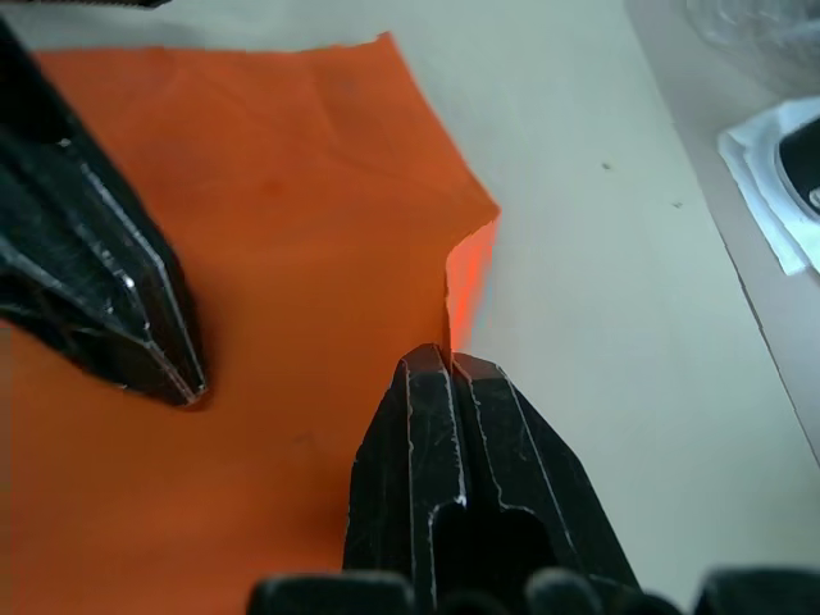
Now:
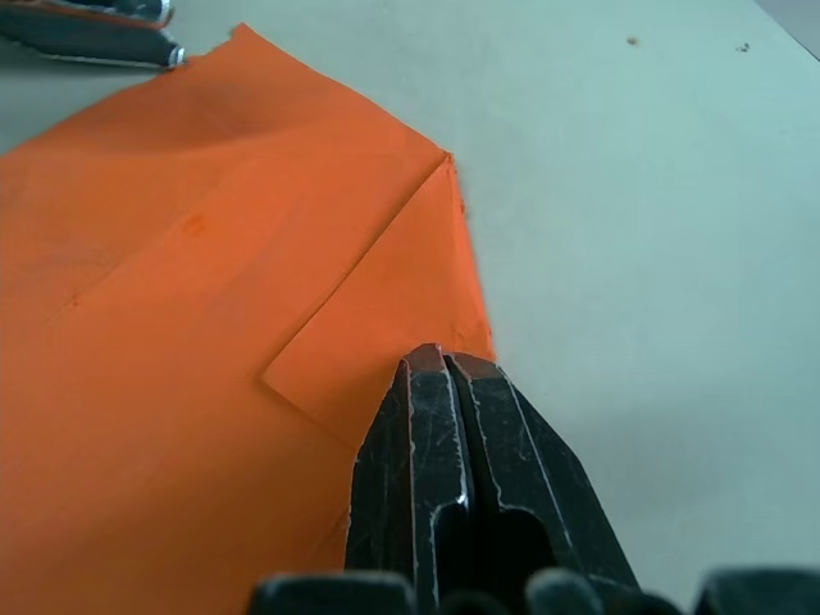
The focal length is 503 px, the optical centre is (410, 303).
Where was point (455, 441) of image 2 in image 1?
on the gripper
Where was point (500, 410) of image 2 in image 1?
on the gripper
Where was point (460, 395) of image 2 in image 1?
on the gripper
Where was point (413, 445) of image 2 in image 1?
on the gripper
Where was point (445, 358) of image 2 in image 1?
on the gripper
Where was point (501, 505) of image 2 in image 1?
on the gripper
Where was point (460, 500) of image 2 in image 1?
on the gripper
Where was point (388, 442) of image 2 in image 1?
on the gripper
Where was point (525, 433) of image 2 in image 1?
on the gripper
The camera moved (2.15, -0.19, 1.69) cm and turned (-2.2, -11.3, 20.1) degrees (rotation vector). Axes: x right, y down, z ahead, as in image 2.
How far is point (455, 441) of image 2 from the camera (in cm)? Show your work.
In image 1: it moves with the camera, so can't triangulate
Depth by eye ≈ 6.5 cm
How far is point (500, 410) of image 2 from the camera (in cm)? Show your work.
In image 1: it moves with the camera, so can't triangulate
Depth by eye ≈ 7.1 cm
